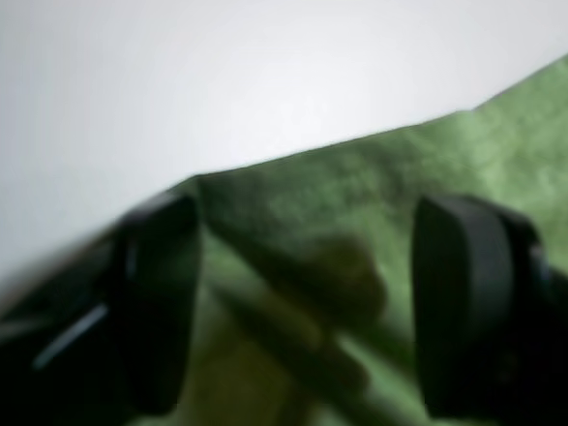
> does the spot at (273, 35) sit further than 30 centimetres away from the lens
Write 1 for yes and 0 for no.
0
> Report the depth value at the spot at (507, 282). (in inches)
3.1 inches.
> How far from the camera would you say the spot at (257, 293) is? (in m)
0.126 metres.
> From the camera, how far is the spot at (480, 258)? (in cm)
8.0 centimetres.
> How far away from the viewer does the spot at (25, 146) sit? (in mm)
119 millimetres.
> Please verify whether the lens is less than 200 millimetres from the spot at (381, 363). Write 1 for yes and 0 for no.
1
